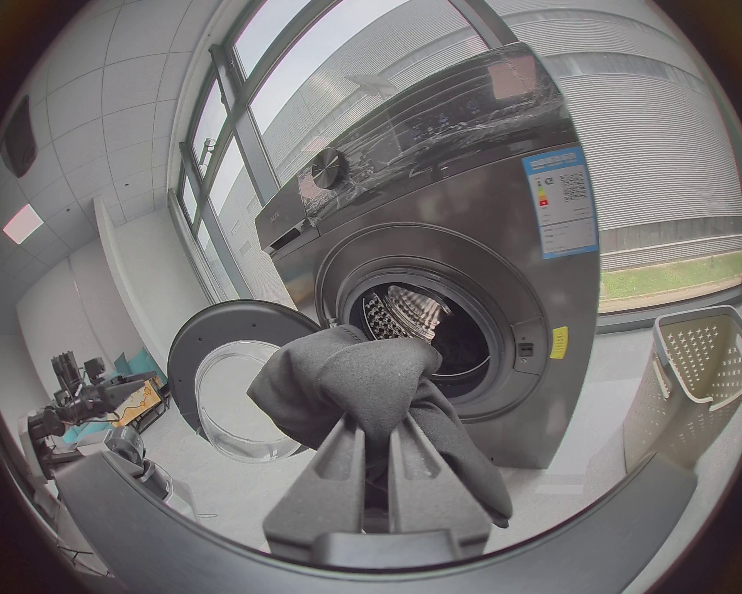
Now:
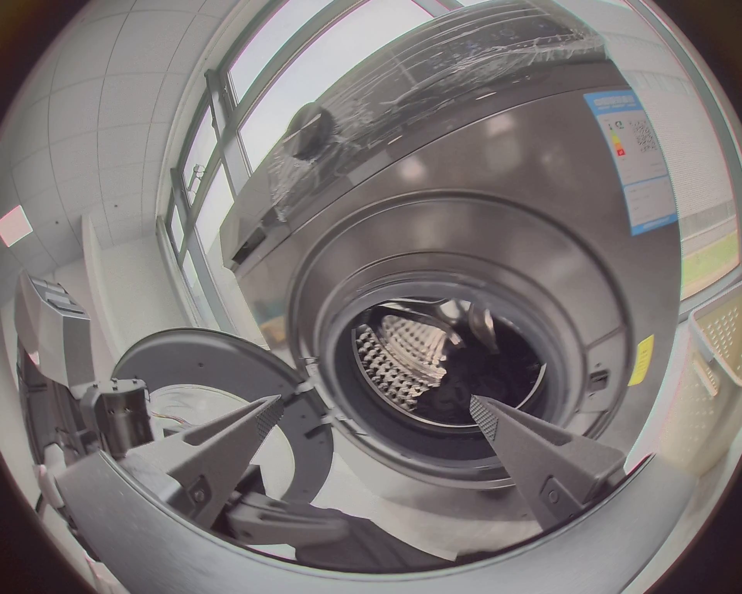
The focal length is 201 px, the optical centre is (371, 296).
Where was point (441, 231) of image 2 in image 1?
[418, 245]
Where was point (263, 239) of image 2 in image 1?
[297, 236]
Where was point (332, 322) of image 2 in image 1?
[349, 294]
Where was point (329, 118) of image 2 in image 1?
[345, 161]
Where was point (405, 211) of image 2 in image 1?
[396, 232]
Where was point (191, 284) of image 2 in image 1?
[206, 252]
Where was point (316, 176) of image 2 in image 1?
[337, 202]
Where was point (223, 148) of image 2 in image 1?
[234, 123]
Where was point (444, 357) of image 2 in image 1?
[438, 322]
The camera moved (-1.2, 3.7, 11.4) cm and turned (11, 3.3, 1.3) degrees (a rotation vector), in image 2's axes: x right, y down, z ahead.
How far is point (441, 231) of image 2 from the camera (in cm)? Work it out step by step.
Match in image 1: (418, 245)
Lens distortion: small
Corrected for the turn = (418, 245) rotated by (-11, -3.3, -1.3) degrees = (404, 284)
Parallax in y = 284 − 231 = 53 px
Pixels from centre = 284 − 296 = -12 px
Depth = (focal length × move down − pixels from centre × move ahead) / parallax = (201 × 3.7 − (-12) × 11.4) / 53 = (743.7 − (-136.8)) / 53 = 880.5 / 53 = 16.6 cm
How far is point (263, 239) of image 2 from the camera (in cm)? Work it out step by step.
Match in image 1: (297, 236)
Lens distortion: too large to triangulate
Estimated depth ≈ 25.5 cm
